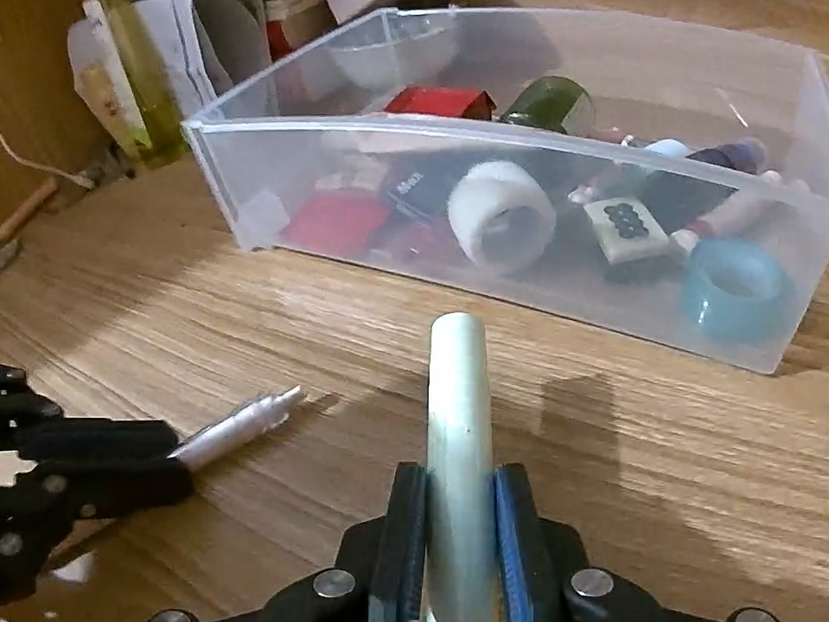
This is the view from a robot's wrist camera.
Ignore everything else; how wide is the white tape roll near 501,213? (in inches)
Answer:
I'd put it at 1.5in.
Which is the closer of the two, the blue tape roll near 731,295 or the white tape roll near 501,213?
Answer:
The blue tape roll is closest.
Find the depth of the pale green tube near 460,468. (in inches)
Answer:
It's about 4.7in away.
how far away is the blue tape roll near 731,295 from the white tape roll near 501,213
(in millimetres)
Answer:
78mm
